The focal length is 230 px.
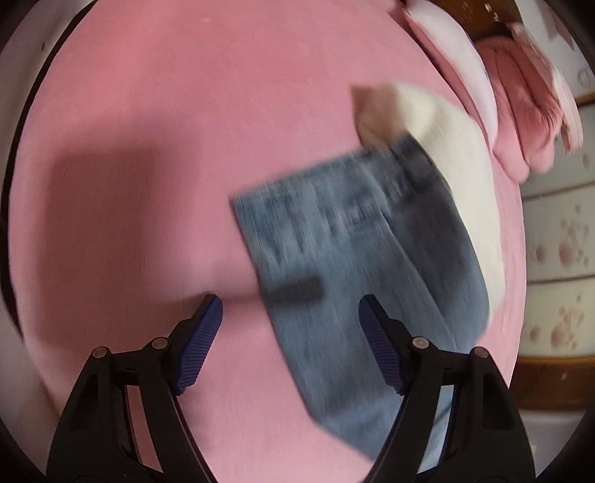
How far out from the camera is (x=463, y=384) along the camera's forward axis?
5.3cm

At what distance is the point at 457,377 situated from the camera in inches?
2.18
